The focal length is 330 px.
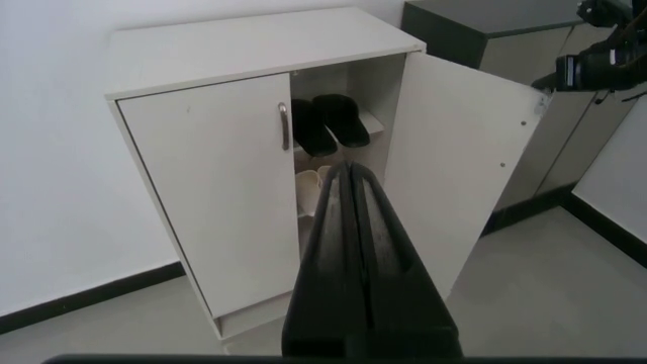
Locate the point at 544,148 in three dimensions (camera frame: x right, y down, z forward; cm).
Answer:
(66.2, -11.4, 98.5)

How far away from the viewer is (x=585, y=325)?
1088 mm

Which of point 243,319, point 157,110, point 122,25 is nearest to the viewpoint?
point 157,110

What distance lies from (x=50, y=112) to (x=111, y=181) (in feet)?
0.631

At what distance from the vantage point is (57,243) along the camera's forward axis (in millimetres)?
824

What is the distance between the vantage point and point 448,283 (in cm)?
78.2

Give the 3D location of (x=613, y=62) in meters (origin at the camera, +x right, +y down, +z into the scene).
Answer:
(0.321, -0.138, 0.365)

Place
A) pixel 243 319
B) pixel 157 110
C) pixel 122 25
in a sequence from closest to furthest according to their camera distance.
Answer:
pixel 157 110 → pixel 122 25 → pixel 243 319

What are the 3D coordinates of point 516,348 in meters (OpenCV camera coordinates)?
(0.598, 0.502, 1.019)

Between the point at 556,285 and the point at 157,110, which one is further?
the point at 556,285

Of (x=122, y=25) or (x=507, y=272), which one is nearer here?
(x=122, y=25)

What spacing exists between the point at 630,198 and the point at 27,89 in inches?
72.82

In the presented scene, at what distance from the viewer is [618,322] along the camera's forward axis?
1.108m

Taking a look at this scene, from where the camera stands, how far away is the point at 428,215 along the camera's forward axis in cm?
73.9

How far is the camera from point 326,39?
55.9 cm

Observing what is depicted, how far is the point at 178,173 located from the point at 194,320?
2.093 ft

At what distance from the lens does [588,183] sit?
1.407 meters

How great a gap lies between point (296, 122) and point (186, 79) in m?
0.302

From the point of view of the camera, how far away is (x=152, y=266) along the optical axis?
39.27 inches

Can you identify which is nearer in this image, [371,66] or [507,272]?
[371,66]

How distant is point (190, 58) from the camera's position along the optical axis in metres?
0.485

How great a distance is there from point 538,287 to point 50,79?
1.497 m

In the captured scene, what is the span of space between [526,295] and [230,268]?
1.024 metres
